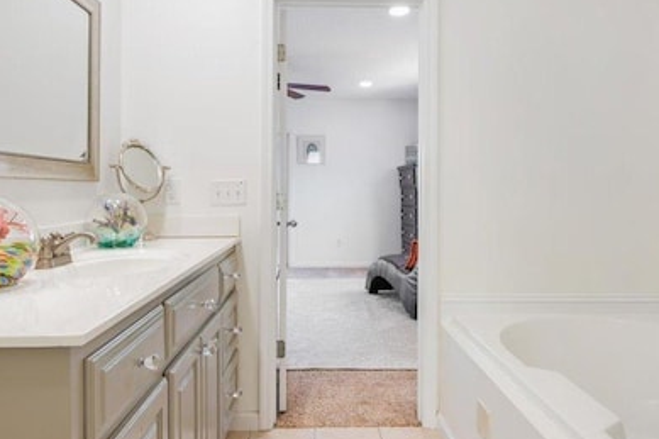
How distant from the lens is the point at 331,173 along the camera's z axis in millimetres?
6879

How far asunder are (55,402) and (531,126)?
2.16 meters

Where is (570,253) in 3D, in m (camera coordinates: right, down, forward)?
(1.13, 0.16, 2.30)

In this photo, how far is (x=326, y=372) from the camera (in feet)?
9.73

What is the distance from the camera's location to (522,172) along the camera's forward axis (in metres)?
2.27

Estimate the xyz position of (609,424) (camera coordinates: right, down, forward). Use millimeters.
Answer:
(696, 509, 1233)

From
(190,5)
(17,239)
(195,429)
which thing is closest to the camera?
(17,239)

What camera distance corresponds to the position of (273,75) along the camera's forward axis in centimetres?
222

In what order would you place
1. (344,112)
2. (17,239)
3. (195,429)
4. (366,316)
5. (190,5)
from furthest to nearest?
1. (344,112)
2. (366,316)
3. (190,5)
4. (195,429)
5. (17,239)

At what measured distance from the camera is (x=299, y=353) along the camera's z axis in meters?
3.31

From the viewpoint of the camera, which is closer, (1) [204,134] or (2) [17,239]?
(2) [17,239]

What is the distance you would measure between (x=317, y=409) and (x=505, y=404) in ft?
3.98

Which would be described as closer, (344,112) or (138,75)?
(138,75)

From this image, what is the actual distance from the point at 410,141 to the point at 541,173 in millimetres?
4709

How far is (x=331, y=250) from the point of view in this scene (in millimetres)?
6913

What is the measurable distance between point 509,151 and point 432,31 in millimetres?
662

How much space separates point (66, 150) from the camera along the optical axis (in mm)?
1777

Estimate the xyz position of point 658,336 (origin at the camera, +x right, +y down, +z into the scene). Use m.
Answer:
(1.39, 0.49, 2.09)

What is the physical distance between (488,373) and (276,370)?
109cm

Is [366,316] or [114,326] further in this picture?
[366,316]

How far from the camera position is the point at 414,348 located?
3419 mm

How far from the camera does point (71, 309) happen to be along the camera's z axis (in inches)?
35.2

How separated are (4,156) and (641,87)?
261cm
